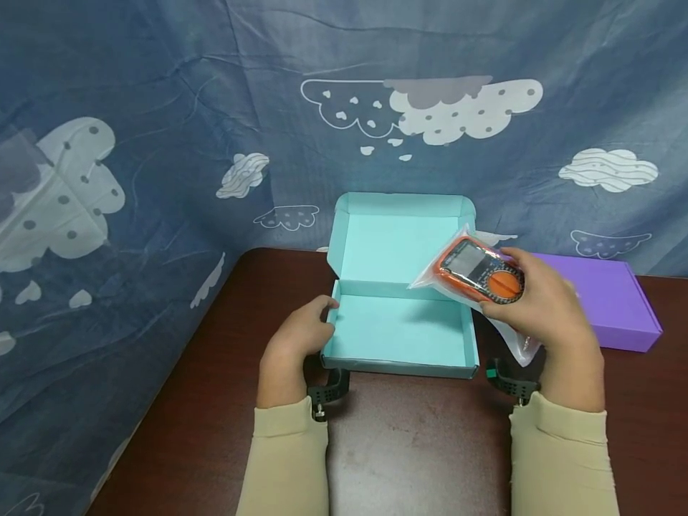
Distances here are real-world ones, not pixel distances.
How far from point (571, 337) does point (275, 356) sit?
1.089ft

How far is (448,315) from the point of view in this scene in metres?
0.562

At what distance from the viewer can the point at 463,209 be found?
2.089 ft

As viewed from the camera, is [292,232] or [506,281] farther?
[292,232]

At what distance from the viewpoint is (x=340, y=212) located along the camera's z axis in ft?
2.103

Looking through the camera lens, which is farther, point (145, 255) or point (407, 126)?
point (407, 126)

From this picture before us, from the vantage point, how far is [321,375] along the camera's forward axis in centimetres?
51.8

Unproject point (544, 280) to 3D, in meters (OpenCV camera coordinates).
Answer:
(0.234, 0.029, 0.372)

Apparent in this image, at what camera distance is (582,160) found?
1.716ft

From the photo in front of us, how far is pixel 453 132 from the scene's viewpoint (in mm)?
493

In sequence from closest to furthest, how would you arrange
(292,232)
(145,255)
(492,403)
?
(145,255) → (492,403) → (292,232)

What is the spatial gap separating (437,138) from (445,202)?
0.569 feet

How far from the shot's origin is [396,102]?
0.449m

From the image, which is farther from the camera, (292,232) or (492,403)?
(292,232)

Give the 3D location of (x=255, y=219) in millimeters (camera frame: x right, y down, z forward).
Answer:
(-174, -84, 667)

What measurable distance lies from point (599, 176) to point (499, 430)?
46.8cm

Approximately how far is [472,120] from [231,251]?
0.505 m

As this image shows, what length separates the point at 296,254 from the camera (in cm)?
104.6

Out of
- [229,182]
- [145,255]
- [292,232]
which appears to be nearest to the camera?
[145,255]

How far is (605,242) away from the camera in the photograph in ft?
1.824

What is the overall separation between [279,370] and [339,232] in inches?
12.32

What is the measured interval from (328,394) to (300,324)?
0.101m

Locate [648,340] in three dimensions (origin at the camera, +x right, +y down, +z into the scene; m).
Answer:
(0.455, 0.138, 0.466)
